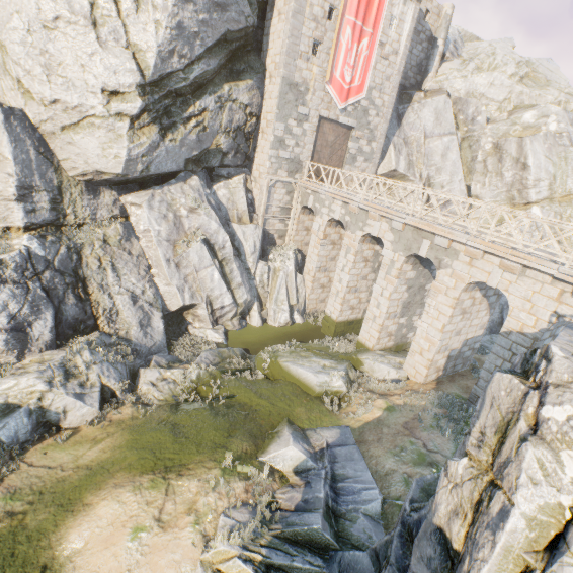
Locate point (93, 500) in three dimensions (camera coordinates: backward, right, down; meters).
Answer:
(-8.96, -5.08, 5.65)

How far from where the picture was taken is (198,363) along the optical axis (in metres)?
14.6

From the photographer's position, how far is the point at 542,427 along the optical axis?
311 centimetres

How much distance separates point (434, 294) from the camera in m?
13.4

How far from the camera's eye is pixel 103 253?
15410 millimetres

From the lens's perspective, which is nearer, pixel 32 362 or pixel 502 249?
pixel 502 249

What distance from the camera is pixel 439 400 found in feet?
40.4

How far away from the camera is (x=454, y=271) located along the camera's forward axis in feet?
41.0

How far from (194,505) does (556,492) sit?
8.53 m

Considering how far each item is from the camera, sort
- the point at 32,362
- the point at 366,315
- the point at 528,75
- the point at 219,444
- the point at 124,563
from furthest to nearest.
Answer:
the point at 528,75, the point at 366,315, the point at 32,362, the point at 219,444, the point at 124,563

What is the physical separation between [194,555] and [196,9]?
20214 millimetres

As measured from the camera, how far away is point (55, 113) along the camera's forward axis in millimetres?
14418

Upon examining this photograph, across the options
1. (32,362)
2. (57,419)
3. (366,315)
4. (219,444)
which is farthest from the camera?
(366,315)

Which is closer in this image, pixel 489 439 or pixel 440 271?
pixel 489 439

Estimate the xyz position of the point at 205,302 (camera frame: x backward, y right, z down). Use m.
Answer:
(-17.63, -4.34, 0.82)

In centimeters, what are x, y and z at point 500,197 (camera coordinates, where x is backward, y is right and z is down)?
(-2490, 1711, -709)

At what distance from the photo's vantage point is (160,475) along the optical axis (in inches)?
371

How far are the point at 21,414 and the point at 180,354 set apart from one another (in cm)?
630

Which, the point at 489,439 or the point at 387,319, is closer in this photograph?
the point at 489,439

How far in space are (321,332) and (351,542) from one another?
1249 centimetres

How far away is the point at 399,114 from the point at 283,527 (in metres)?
27.6

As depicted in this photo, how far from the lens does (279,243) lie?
22.5 m

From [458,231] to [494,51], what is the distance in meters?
26.1
